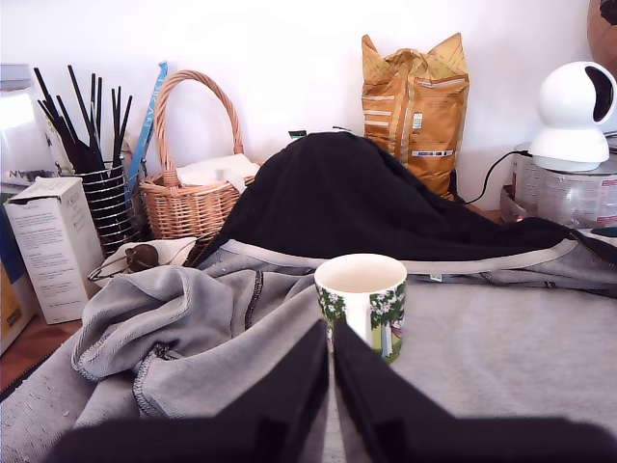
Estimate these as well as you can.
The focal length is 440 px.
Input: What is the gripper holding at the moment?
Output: Nothing that can be seen
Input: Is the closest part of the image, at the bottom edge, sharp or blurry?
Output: Blurry
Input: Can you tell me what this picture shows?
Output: A robot gripper faces a cup with a leafy, floral pattern standing on grey fabric, with dark cloth, a wicker basket, a holder of black sticks, an orange bag and a white camera-like device behind it.
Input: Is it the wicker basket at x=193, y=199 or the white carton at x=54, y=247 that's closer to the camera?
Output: Should be the white carton.
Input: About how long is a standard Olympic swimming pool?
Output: 50 metres
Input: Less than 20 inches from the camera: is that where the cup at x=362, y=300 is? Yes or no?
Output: Yes.
